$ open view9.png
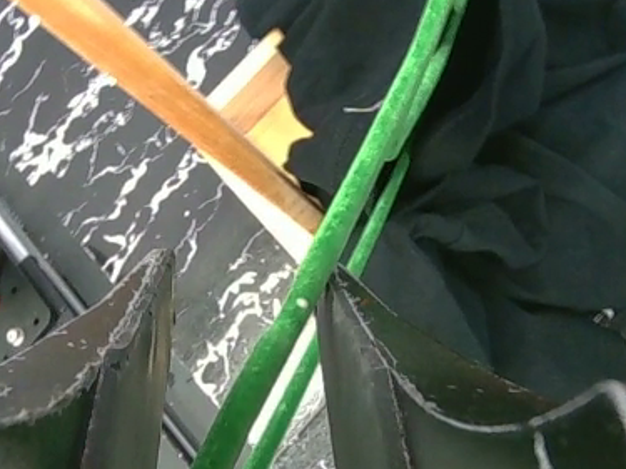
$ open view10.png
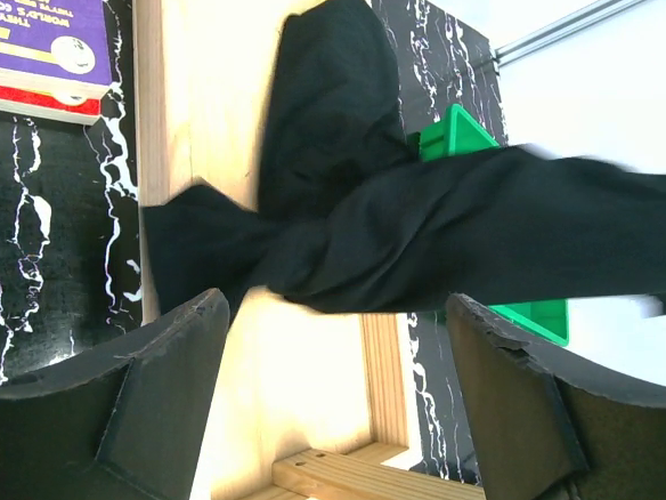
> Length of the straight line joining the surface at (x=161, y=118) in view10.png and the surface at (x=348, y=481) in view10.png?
Approximately 28.3 cm.
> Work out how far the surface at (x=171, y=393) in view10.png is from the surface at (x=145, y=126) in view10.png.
Approximately 27.1 cm.
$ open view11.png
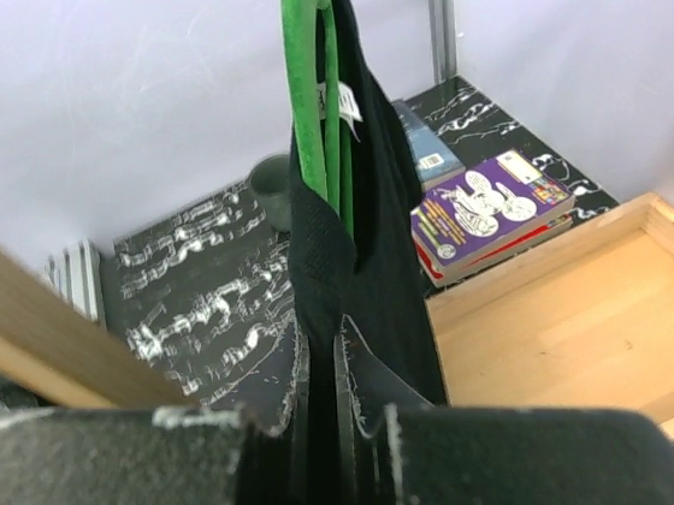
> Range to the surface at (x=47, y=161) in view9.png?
Approximately 57.8 cm.
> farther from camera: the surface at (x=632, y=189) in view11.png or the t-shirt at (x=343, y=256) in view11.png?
The surface at (x=632, y=189) in view11.png.
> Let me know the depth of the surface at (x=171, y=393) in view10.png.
Approximately 10.2 cm.
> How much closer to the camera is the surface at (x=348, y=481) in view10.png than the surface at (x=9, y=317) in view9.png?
22.1 cm.
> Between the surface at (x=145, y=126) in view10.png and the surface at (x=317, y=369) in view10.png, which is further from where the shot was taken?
The surface at (x=317, y=369) in view10.png.
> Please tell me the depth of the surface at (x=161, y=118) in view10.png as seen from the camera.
Approximately 30.5 cm.
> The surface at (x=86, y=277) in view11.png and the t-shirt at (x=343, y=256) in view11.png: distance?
Approximately 78.6 cm.
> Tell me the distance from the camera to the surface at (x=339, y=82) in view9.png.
Approximately 43.0 cm.
